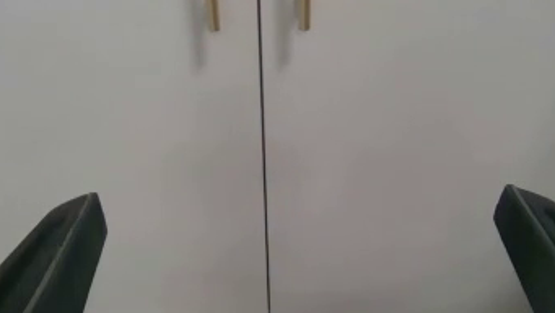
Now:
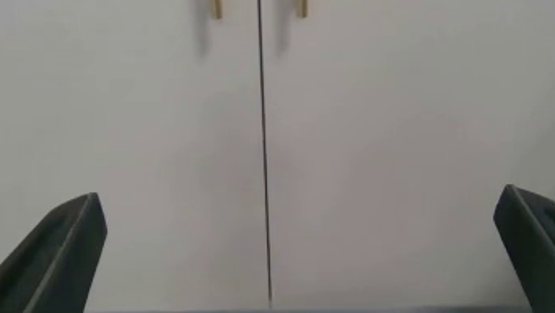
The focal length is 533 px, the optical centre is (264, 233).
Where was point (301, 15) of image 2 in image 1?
[304, 27]
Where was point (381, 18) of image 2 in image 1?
[388, 29]
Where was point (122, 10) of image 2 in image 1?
[116, 19]
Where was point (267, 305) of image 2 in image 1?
out of view
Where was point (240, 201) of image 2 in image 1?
[238, 215]
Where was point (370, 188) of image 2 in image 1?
[373, 203]
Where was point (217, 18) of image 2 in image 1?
[215, 28]
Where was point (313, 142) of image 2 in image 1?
[315, 156]
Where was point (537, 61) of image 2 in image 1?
[550, 73]
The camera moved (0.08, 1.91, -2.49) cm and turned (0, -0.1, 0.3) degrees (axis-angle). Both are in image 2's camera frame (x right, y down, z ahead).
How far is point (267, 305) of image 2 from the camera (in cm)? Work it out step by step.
Same point in image 1: out of view, so can't triangulate
Depth ≈ 82.4 cm
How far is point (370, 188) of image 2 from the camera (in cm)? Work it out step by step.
Same point in image 1: (373, 203)
Lens distortion: small
Without the rotation = (373, 203) rotated by (0, 0.1, -0.3) degrees = (374, 202)
Shift in y = 202 - 188 = 14 px
Pixels from centre = 202 - 233 = -31 px
Depth = (focal length × move down - pixels from centre × move ahead) / shift = (533 × 1.91 - (-31) × (-2.49)) / 14 = (1018.03 - 77.19) / 14 = 940.84 / 14 = 67.2 cm
